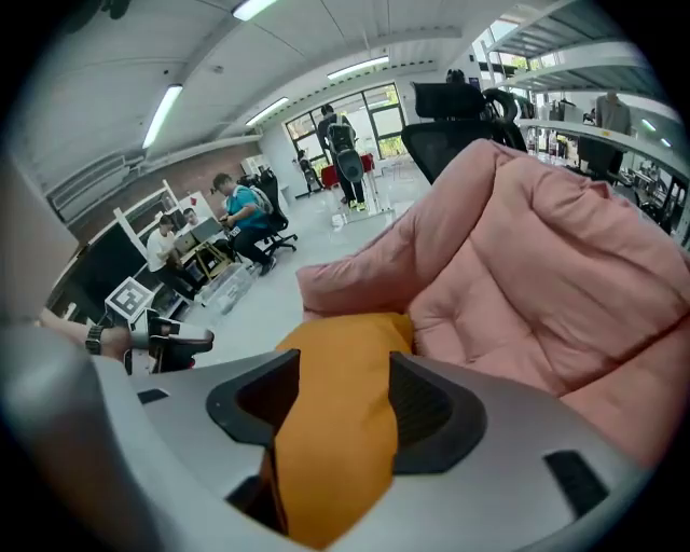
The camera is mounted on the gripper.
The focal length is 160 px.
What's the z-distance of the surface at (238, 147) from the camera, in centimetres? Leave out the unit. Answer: 363.2
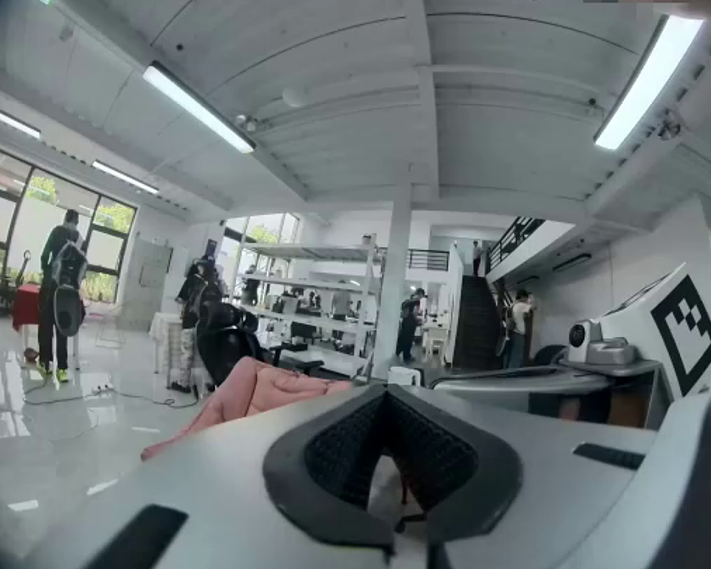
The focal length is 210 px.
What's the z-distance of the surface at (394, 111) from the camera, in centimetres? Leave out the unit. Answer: 149.6
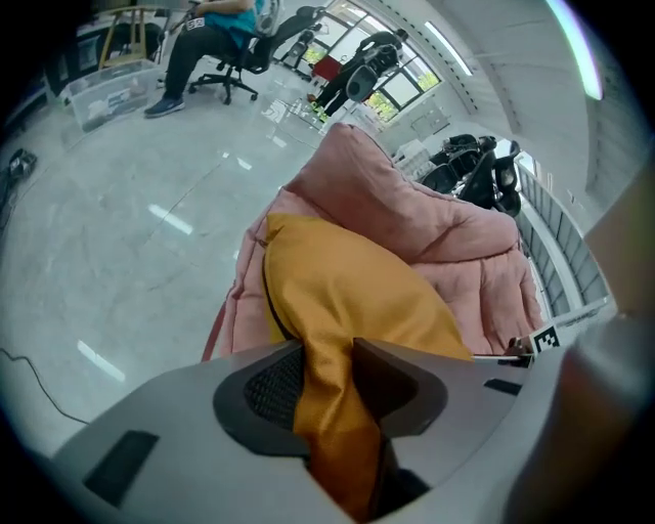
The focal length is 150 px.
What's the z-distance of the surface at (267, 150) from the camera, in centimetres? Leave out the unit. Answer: 93.0
